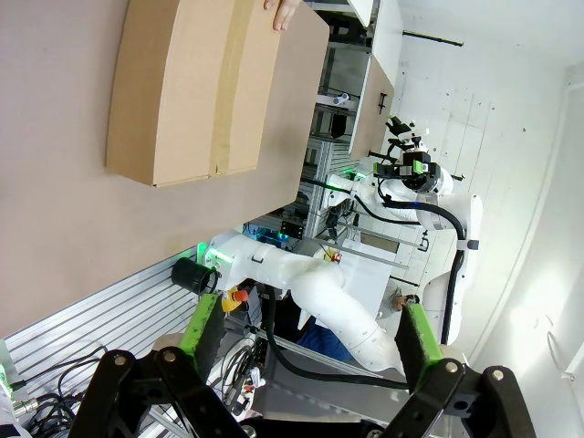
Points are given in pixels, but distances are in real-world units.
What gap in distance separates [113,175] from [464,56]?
10.294 ft

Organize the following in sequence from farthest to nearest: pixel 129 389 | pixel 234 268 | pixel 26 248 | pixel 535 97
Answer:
pixel 535 97 → pixel 234 268 → pixel 26 248 → pixel 129 389

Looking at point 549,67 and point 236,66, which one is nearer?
point 236,66

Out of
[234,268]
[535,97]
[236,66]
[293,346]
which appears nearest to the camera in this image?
[236,66]

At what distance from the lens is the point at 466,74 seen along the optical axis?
251.9 centimetres

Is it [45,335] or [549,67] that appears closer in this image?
[45,335]

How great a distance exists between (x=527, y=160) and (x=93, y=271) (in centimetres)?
321.0

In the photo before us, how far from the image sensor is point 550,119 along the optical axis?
2228mm

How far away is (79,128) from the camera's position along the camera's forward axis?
0.342 m

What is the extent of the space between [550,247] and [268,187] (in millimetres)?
2540

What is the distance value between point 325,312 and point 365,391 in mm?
2856

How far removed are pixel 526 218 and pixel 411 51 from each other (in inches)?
74.94

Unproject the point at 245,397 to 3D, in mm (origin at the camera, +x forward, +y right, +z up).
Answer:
(1296, -201, -756)

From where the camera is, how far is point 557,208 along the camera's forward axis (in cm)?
215.0

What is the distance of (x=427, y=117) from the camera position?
9.121ft

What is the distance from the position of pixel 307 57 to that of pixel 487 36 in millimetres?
2613

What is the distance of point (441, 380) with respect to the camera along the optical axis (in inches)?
3.33

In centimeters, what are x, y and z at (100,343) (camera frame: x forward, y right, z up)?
(62.7, -43.2, -27.0)

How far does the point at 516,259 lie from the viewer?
263.8 centimetres

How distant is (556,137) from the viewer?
2253 mm

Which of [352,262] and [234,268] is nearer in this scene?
[234,268]

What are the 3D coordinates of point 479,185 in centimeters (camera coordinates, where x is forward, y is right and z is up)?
(268.8, 172.0, 35.0)

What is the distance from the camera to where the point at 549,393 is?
4.772ft
